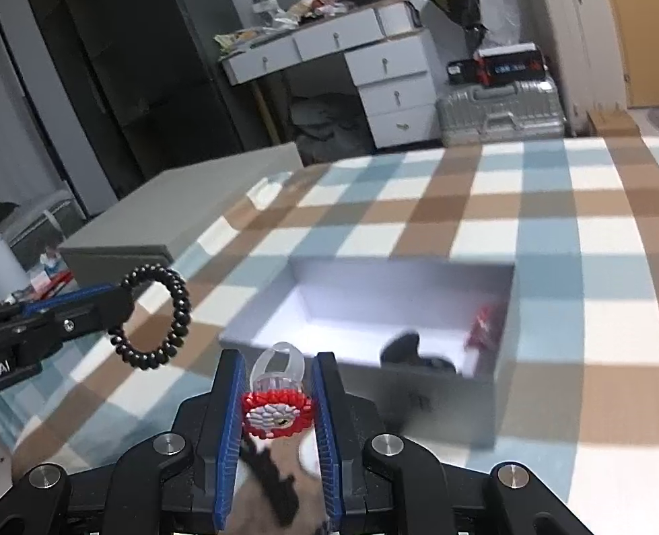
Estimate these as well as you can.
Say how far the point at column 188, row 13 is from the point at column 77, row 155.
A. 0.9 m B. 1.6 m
B. 1.6 m
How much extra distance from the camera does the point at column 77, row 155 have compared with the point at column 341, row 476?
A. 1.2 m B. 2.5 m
B. 2.5 m
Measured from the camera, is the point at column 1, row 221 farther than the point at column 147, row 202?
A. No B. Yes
B. Yes
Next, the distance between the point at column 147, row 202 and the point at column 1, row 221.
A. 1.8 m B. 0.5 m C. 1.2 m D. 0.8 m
A. 1.8 m
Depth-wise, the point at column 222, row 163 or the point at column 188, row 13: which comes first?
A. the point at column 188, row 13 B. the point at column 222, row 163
B. the point at column 222, row 163
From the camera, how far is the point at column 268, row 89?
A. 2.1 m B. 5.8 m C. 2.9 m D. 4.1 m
A. 2.1 m
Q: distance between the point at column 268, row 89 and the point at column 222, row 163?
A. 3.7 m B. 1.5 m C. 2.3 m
B. 1.5 m
